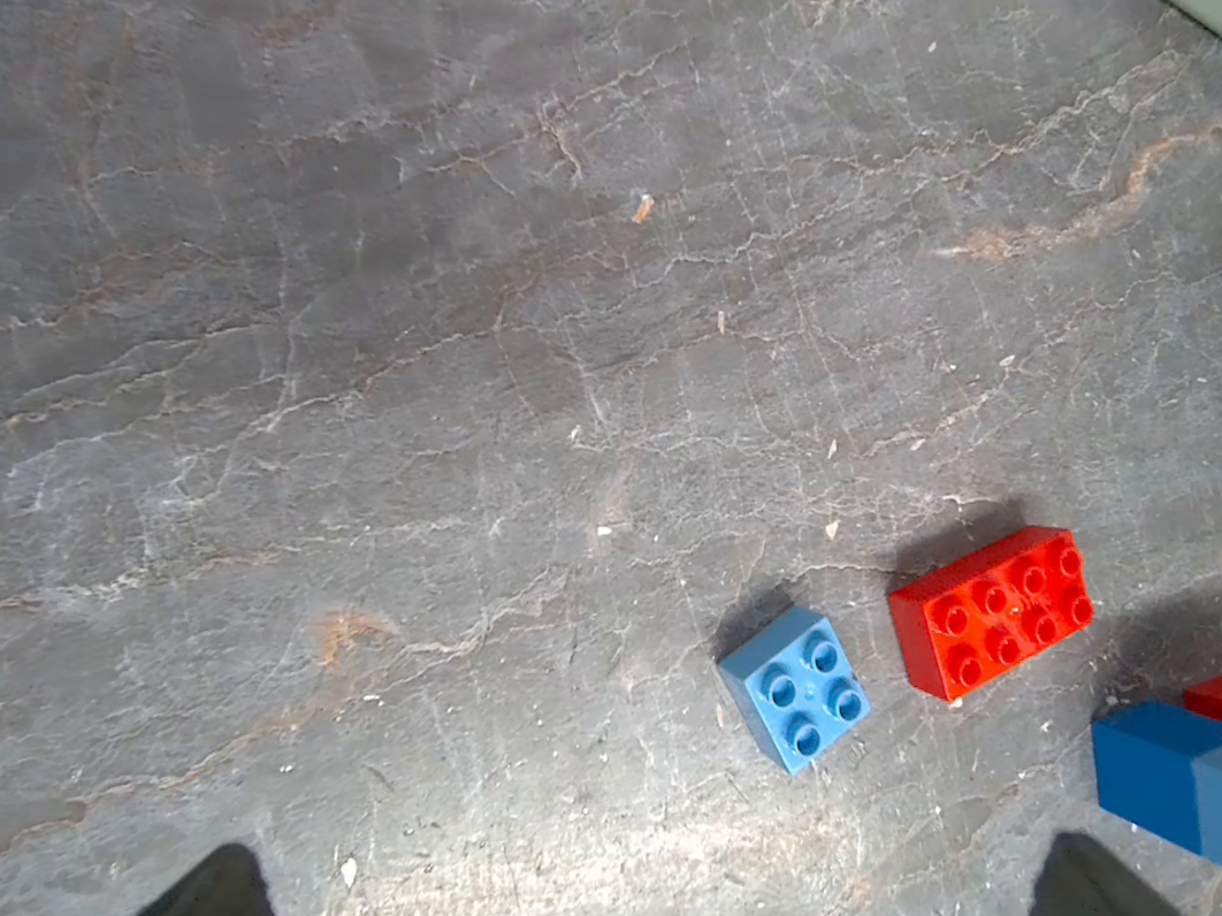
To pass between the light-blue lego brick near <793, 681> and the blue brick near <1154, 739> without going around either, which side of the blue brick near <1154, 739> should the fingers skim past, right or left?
Left

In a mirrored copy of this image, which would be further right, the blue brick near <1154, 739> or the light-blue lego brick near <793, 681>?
The light-blue lego brick

